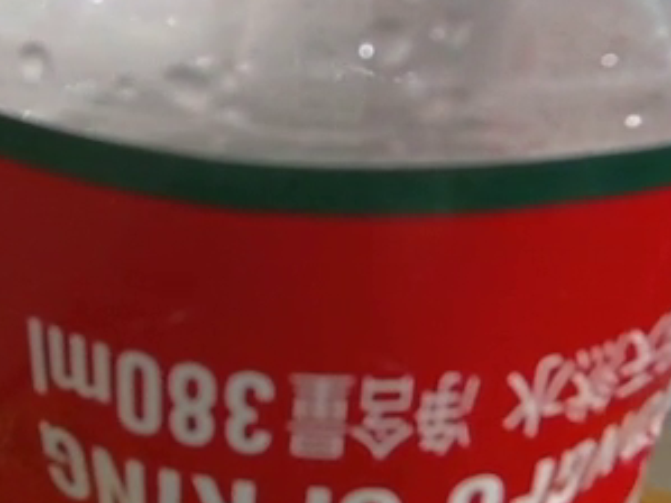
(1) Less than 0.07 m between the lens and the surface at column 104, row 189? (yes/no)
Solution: Yes.
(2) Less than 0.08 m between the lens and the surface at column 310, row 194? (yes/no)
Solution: Yes.
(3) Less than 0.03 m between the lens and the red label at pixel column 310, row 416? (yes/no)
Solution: No.
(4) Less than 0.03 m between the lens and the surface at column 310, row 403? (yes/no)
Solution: No.
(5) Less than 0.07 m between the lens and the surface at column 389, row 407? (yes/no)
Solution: Yes.
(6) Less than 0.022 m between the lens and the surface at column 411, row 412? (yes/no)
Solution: No.
